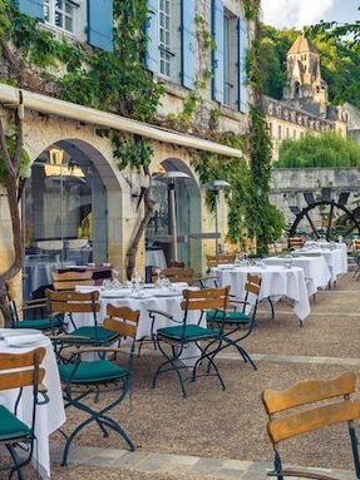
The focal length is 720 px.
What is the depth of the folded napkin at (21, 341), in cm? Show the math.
Edge pixels: (4, 342), (43, 339)
True size ≈ 22.8 cm
Size in the image = √((43 - 4)² + (342 - 339)²) = 39 px
Depth = focal length × true size / size in the image = 720 × 22.8 / 39 = 420.9 cm
